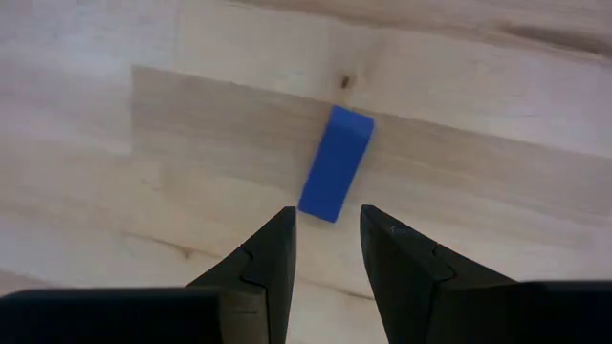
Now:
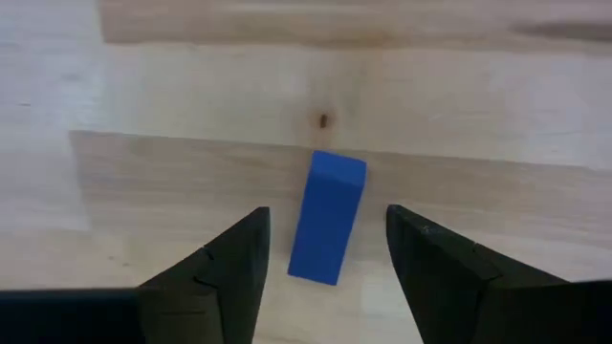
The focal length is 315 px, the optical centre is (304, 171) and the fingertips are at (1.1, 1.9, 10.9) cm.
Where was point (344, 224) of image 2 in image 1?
[348, 172]
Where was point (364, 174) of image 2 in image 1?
[371, 130]
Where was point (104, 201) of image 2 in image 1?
[149, 130]
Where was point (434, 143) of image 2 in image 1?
[429, 112]
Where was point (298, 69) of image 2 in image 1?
[331, 38]
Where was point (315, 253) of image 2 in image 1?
[321, 194]
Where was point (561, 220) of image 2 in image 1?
[522, 189]
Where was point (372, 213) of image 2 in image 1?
[373, 165]
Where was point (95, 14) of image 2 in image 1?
out of view
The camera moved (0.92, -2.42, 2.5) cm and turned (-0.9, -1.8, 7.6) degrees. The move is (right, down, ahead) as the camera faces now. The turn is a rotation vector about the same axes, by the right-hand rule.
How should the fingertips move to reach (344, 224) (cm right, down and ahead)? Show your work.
Same point in image 1: (348, 172)
Lens distortion: small
With the camera's turn undone = (348, 172) rotated by (0.9, 1.8, -7.6) degrees = (358, 161)
Disparity in y = 161 - 224 = -63 px
Pixels from centre = 161 - 171 = -10 px
Depth = (focal length * move down - pixels from centre * move ahead) / disparity = (315 * (-2.42) - (-10) * 2.5) / (-63) = (-762.3 - (-25)) / (-63) = -737.3 / (-63) = 11.7 cm
Right of the camera = (x - centre x) * depth / focal length = (344 - 304) * 11.7 / 315 = 1.5 cm
Down from the camera = (y - centre y) * depth / focal length = (224 - 171) * 11.7 / 315 = 2.0 cm
Offset = (right, down, depth) - fingertips = (1.5, 2.0, 11.7) - (1.1, 1.9, 10.9) = (0.4, 0.1, 0.8) cm
Would closing now pinch that exact spot? maybe
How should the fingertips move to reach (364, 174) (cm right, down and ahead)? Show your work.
Same point in image 1: (371, 130)
Lens distortion: small
With the camera's turn undone = (371, 130) rotated by (0.9, 1.8, -7.6) degrees = (375, 115)
Disparity in y = 115 - 174 = -59 px
Pixels from centre = 115 - 171 = -56 px
Depth = (focal length * move down - pixels from centre * move ahead) / disparity = (315 * (-2.42) - (-56) * 2.5) / (-59) = (-762.3 - (-140)) / (-59) = -622.3 / (-59) = 10.5 cm
Right of the camera = (x - centre x) * depth / focal length = (364 - 304) * 10.5 / 315 = 2.0 cm
Down from the camera = (y - centre y) * depth / focal length = (174 - 171) * 10.5 / 315 = 0.1 cm
Offset = (right, down, depth) - fingertips = (2.0, 0.1, 10.5) - (1.1, 1.9, 10.9) = (0.9, -1.8, -0.4) cm
Would closing now pinch that exact spot? maybe
